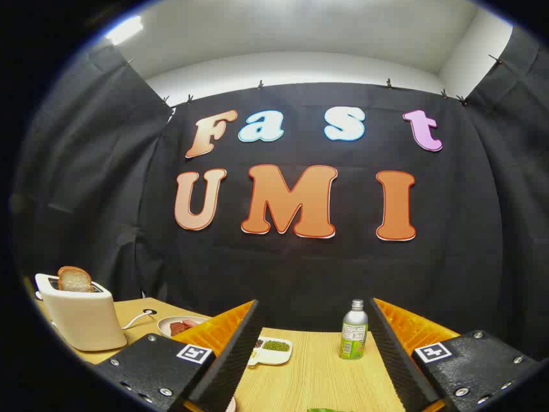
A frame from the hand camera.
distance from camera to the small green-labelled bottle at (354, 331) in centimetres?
36.4 centimeters.

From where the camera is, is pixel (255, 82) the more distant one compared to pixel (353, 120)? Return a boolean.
True

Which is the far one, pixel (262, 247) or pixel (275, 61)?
Pixel (275, 61).

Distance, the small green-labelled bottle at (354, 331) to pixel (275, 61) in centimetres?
183.9 centimeters.

